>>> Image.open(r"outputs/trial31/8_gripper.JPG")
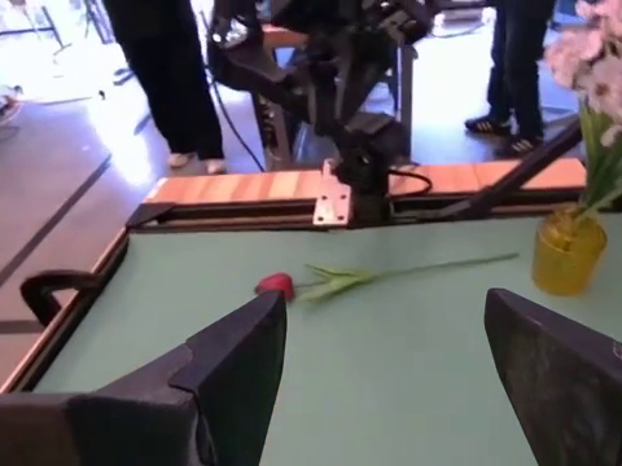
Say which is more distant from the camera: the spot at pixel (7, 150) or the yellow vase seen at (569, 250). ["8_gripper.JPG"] the spot at pixel (7, 150)
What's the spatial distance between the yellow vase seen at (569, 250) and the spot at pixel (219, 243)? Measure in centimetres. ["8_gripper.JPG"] approx. 46 centimeters
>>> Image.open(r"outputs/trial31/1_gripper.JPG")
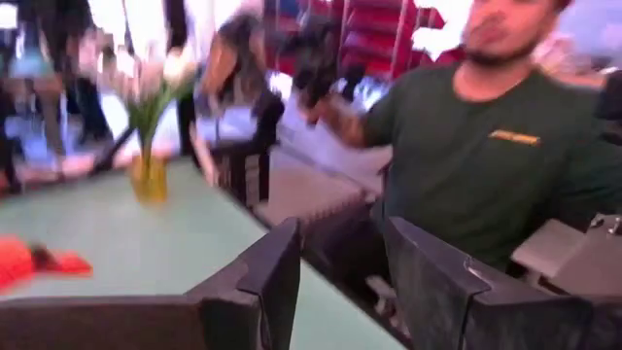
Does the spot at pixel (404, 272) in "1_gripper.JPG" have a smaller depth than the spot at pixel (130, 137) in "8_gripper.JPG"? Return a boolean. true
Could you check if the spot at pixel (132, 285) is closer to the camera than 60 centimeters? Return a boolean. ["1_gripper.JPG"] true
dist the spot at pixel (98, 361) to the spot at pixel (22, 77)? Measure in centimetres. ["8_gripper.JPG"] approx. 477 centimeters
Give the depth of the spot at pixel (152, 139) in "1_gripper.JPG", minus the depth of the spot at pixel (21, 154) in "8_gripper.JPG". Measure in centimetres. -250 centimeters
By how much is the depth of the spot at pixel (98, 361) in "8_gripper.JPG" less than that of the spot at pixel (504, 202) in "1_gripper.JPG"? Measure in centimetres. 14 centimeters
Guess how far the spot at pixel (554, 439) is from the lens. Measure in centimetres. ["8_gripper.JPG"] approx. 7 centimeters
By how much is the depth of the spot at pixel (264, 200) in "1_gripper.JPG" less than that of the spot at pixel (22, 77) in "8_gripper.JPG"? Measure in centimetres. 322 centimeters
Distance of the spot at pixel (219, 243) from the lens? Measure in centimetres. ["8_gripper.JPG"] approx. 63 centimeters
